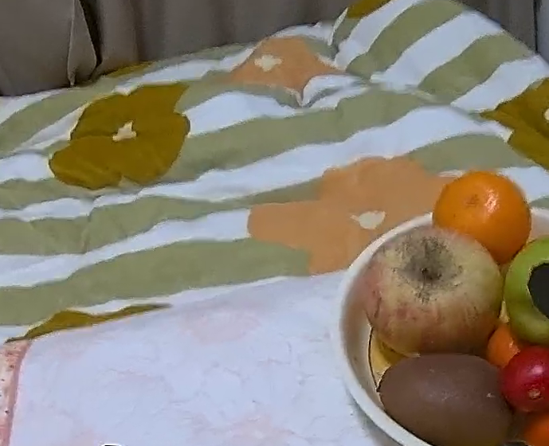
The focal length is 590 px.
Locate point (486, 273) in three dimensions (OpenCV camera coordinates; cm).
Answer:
(10.5, 2.3, 28.1)

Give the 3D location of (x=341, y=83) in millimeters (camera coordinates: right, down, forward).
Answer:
(115, -250, 1034)

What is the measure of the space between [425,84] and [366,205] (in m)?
0.39

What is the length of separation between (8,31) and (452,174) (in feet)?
3.10

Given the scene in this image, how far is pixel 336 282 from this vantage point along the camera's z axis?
392mm

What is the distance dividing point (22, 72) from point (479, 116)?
36.79 inches

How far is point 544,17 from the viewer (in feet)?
4.24

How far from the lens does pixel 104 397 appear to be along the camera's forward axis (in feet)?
1.09

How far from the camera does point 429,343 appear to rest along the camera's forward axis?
0.901ft

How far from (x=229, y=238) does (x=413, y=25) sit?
599mm

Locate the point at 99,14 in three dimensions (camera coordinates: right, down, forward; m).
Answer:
(-0.372, -0.454, 1.184)

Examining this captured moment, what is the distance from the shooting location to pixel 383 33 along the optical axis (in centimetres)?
108.8

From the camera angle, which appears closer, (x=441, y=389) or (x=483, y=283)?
(x=441, y=389)

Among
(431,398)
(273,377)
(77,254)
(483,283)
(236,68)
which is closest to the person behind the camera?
(431,398)

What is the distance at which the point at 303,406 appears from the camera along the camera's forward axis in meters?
0.31

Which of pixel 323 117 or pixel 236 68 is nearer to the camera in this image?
pixel 323 117

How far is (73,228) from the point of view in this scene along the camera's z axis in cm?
82.0

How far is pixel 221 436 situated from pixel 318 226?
1.436ft

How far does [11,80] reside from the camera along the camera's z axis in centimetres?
121.4

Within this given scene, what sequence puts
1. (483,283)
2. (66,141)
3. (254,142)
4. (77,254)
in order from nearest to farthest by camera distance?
1. (483,283)
2. (77,254)
3. (254,142)
4. (66,141)

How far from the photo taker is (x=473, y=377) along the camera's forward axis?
10.05 inches

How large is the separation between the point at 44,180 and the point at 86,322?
366 mm
